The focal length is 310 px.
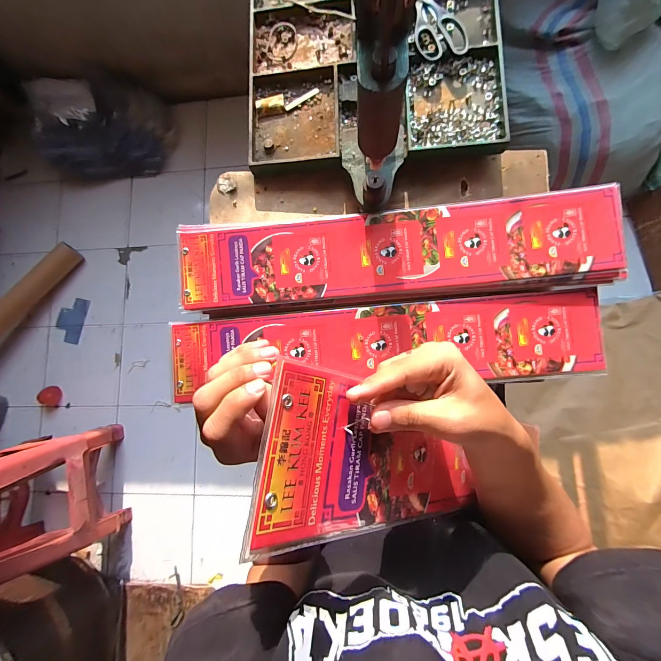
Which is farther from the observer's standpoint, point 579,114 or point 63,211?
point 63,211

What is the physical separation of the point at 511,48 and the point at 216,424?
1.26m

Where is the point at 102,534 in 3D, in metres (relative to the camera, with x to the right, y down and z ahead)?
(-0.783, 0.701, 1.039)

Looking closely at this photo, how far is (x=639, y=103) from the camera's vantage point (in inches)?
35.03

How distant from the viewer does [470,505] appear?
0.35 m

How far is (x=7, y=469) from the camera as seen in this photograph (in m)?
0.79

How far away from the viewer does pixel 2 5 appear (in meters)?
1.08

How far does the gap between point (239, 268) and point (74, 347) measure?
1356 mm

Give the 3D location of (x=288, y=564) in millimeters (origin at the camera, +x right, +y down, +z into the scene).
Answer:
(-51, 278, 362)

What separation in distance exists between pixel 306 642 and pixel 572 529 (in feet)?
0.91

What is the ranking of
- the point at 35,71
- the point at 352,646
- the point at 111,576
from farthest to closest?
the point at 35,71 > the point at 111,576 > the point at 352,646

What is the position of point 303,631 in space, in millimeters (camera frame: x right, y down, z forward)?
(-23, 246, 249)

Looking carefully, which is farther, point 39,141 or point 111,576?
point 39,141

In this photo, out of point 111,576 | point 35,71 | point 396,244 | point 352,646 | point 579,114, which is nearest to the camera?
point 352,646

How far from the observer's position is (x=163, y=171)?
55.95 inches

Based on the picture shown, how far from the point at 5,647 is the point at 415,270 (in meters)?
1.42

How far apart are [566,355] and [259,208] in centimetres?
47.3

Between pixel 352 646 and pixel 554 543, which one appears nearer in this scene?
pixel 352 646

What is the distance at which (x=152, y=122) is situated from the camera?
123.8 centimetres

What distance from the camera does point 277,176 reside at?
46.4 cm

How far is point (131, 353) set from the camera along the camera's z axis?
4.226 ft

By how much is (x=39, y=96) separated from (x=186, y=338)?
173.0cm

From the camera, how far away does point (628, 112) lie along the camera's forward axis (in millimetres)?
886
